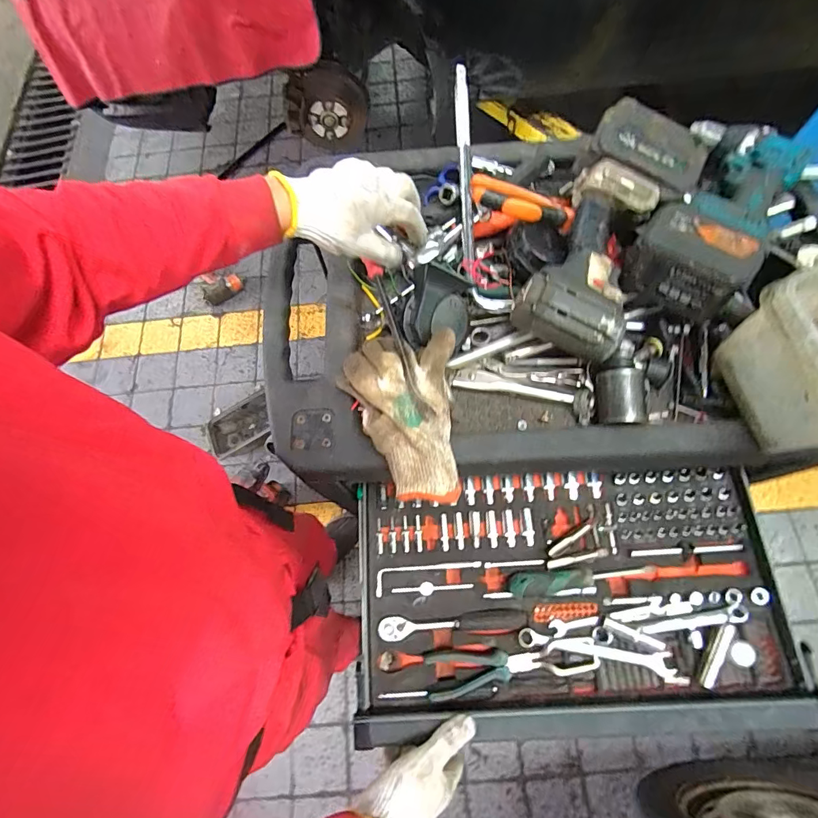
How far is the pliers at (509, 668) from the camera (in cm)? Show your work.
Opposite edges: (428, 693), (598, 665)
Actual span parallel to the image plane ≈ 22.9 cm
Span in pixels = √((598 - 428)² + (693 - 665)²) = 172 px
Focal length ≈ 430 px
Distance from the camera = focal length × actual span / span in pixels = 430 × 22.9 / 172 = 57.2 cm
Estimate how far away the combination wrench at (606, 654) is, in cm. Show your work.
Opposite edges: (542, 646), (688, 678)
Actual span parallel to the image plane ≈ 19.8 cm
Span in pixels = √((688 - 542)² + (678 - 646)²) = 149 px
Distance from the camera = focal length × actual span / span in pixels = 430 × 19.8 / 149 = 57.1 cm
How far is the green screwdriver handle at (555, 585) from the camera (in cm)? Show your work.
Opposite edges: (506, 585), (593, 582)
Actual span parallel to the image plane ≈ 12.1 cm
Span in pixels = √((593 - 506)² + (585 - 582)²) = 87 px
Distance from the camera = focal length × actual span / span in pixels = 430 × 12.1 / 87 = 59.8 cm
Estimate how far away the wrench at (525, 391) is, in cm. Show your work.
Opposite edges: (456, 371), (594, 412)
Actual span parallel to the image plane ≈ 17.0 cm
Span in pixels = √((594 - 456)² + (412 - 371)²) = 144 px
Distance from the camera = focal length × actual span / span in pixels = 430 × 17.0 / 144 = 50.8 cm
